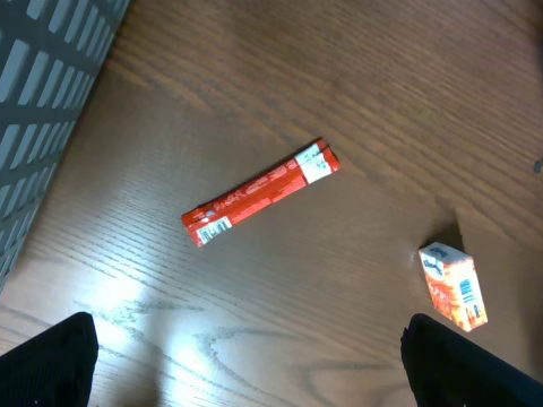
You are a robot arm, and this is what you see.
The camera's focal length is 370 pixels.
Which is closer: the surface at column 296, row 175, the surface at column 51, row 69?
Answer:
Pretty sure it's the surface at column 51, row 69.
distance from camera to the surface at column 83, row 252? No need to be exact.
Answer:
The surface at column 83, row 252 sits about 0.34 m away.
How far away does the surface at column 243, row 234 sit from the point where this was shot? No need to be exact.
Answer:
About 0.36 m.
